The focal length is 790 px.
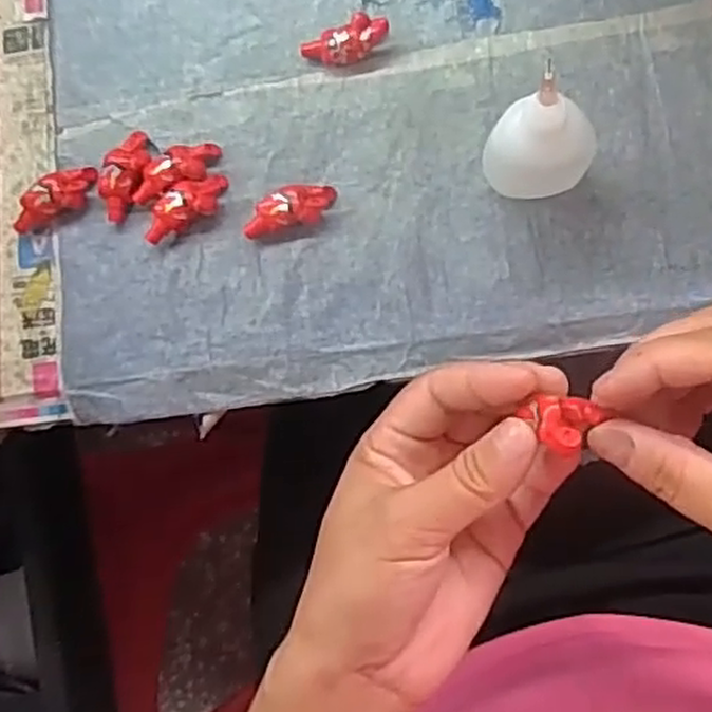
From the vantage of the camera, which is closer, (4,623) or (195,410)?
(195,410)

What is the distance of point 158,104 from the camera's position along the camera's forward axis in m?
0.376

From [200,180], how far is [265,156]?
0.031 meters

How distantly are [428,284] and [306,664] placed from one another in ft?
0.506

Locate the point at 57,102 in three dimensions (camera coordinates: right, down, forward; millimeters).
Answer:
(-143, -125, 387)

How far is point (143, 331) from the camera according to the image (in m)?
0.369

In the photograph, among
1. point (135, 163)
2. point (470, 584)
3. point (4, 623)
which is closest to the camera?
point (470, 584)

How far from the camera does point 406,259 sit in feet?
1.139

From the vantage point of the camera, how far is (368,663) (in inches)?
11.49

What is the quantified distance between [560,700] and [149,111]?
331 millimetres

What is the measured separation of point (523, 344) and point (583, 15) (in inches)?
6.13

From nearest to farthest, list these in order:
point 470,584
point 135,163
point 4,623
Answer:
point 470,584 → point 135,163 → point 4,623

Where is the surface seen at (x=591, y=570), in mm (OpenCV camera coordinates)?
(134, 117, 449)

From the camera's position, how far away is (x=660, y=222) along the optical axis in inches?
12.83

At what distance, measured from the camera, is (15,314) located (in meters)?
0.384

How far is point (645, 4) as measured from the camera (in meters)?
0.332

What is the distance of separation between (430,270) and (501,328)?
40 millimetres

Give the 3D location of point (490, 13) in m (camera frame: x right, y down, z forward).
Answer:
(0.063, -0.162, 0.346)

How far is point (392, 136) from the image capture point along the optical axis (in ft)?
1.156

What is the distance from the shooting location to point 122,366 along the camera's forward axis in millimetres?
370

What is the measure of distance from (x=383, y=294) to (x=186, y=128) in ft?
0.407

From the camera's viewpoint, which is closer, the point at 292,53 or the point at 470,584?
the point at 470,584
